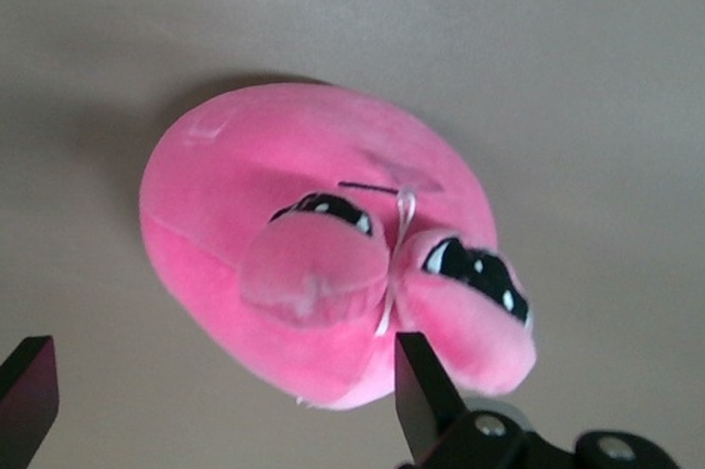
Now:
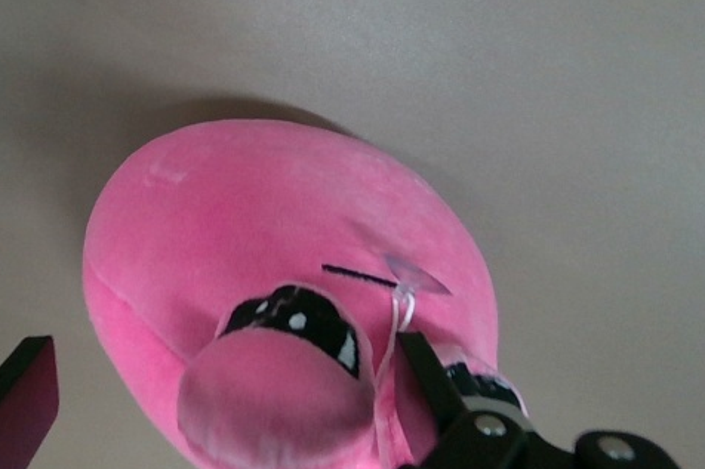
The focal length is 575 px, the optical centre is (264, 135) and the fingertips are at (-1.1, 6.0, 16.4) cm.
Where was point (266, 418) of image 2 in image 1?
[306, 264]
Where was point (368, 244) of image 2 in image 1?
[373, 164]
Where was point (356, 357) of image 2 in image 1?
[369, 226]
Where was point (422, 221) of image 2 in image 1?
[417, 146]
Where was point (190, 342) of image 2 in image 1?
[240, 254]
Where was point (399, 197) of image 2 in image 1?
[396, 129]
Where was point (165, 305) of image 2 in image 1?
[216, 230]
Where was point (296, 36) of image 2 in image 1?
[295, 15]
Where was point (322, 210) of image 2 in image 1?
[332, 142]
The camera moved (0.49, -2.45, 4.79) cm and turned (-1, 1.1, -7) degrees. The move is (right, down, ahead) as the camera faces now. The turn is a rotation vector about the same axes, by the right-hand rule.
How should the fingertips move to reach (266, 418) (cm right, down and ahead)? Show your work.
Match in image 1: (306, 264)
Lens distortion: small
Without the rotation = (306, 264) rotated by (1, -1.1, 7) degrees = (279, 257)
Shift in y = 257 - 418 = -161 px
Pixels from centre = 257 - 135 = 122 px
Depth = (focal length * move down - pixels from centre * move ahead) / shift = (575 * (-2.45) - 122 * 4.79) / (-161) = (-1408.75 - 584.38) / (-161) = -1993.13 / (-161) = 12.4 cm
Right of the camera = (x - centre x) * depth / focal length = (266 - 264) * 12.4 / 575 = 0.0 cm
Down from the camera = (y - centre y) * depth / focal length = (418 - 135) * 12.4 / 575 = 6.1 cm
Offset = (right, down, depth) - fingertips = (0.0, 6.1, 12.4) - (-1.1, 6.0, 16.4) = (1.1, 0.1, -4.0) cm
Between the fingers? maybe
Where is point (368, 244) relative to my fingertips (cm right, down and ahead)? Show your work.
Match in image 1: (373, 164)
Lens distortion: small
Without the rotation = (373, 164) rotated by (1, -1.1, 7) degrees = (358, 166)
Shift in y = 166 - 244 = -78 px
Pixels from centre = 166 - 135 = 31 px
Depth = (focal length * move down - pixels from centre * move ahead) / shift = (575 * (-2.45) - 31 * 4.79) / (-78) = (-1408.75 - 148.49) / (-78) = -1557.24 / (-78) = 20.0 cm
Right of the camera = (x - centre x) * depth / focal length = (368 - 264) * 20.0 / 575 = 3.6 cm
Down from the camera = (y - centre y) * depth / focal length = (244 - 135) * 20.0 / 575 = 3.8 cm
Offset = (right, down, depth) - fingertips = (3.6, 3.8, 20.0) - (-1.1, 6.0, 16.4) = (4.7, -2.2, 3.6) cm
Between the fingers? no
